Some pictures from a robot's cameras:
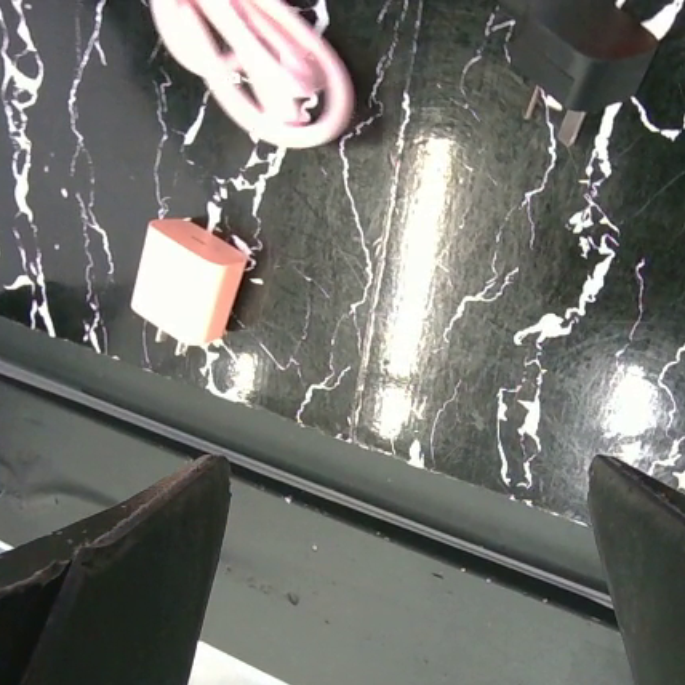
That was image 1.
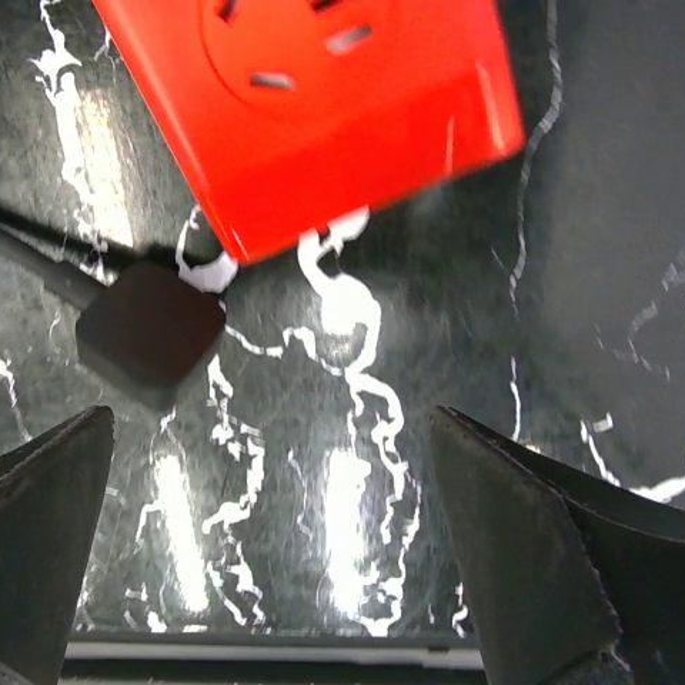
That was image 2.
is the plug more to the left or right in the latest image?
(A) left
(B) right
(A) left
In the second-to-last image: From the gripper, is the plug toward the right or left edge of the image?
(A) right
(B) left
(A) right
